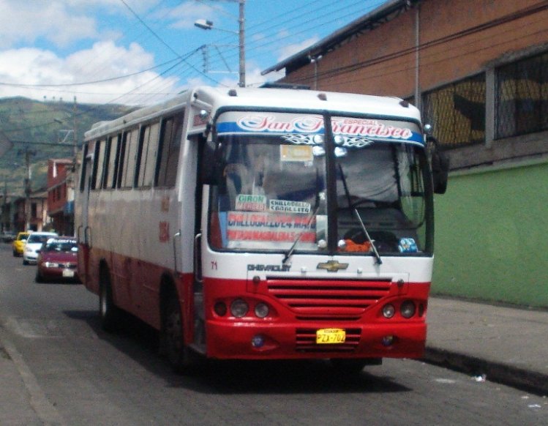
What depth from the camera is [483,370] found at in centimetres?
1064

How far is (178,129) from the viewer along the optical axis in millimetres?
10117

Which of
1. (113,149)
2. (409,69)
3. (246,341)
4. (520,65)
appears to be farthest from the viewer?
(409,69)

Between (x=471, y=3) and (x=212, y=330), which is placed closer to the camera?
(x=212, y=330)

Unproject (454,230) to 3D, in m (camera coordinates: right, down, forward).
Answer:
(3.72, 0.37, 18.78)

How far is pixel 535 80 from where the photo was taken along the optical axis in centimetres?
1808

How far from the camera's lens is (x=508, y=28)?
19.0 m

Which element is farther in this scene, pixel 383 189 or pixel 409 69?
pixel 409 69

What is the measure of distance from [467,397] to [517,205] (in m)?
7.94

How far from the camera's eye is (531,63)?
59.7 feet

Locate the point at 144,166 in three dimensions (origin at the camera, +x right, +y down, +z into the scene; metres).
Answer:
(-1.65, -0.59, 11.59)

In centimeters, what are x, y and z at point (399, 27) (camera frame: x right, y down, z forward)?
(333, -490, 2409)

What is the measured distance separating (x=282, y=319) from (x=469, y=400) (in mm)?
2122

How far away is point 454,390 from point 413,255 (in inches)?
67.0

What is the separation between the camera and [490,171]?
17.3 meters

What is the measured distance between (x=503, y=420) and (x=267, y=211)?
287cm

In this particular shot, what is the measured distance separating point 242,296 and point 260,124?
1.68 m

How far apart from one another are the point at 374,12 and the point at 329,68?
4.41 meters

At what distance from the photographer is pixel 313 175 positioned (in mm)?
8883

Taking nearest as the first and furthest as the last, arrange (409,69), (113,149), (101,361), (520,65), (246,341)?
(246,341) → (101,361) → (113,149) → (520,65) → (409,69)

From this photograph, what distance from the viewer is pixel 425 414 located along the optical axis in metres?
8.23

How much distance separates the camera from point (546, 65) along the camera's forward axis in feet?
57.8

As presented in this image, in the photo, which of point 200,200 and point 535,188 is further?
point 535,188
